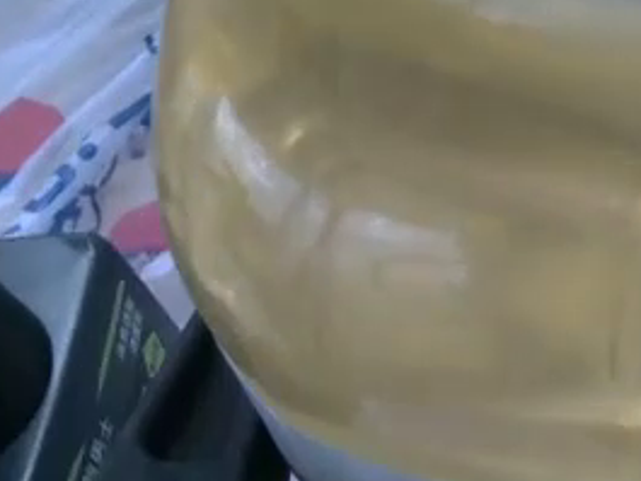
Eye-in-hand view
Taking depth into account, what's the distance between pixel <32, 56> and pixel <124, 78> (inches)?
Approx. 1.0 inches

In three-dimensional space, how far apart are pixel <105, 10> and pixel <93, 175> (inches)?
Approx. 1.8 inches

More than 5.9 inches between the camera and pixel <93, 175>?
Yes

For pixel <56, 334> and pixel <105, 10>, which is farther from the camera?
Pixel <105, 10>

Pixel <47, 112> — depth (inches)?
Approx. 8.9 inches

